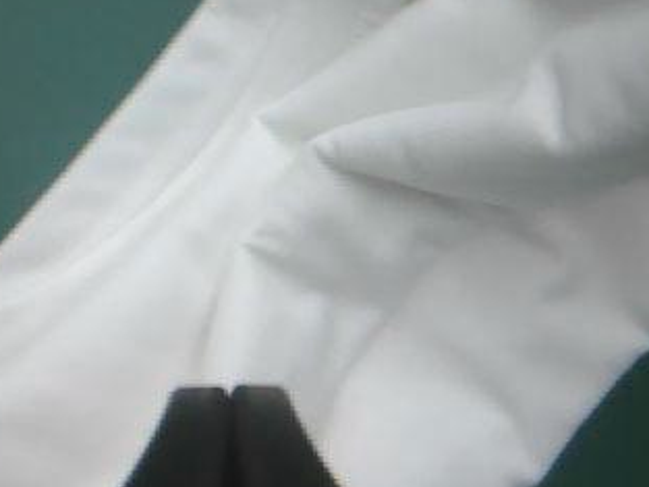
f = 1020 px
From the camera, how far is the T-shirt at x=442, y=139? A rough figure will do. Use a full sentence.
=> The distance from the camera to the T-shirt at x=442, y=139 is 10 inches.
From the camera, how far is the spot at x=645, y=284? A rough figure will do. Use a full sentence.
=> The distance from the camera to the spot at x=645, y=284 is 11 inches.
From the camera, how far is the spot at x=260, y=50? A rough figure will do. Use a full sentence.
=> The distance from the camera to the spot at x=260, y=50 is 10 inches.
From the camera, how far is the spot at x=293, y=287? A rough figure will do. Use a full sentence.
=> The distance from the camera to the spot at x=293, y=287 is 10 inches.
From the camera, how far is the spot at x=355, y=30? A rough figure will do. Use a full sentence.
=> The distance from the camera to the spot at x=355, y=30 is 10 inches.
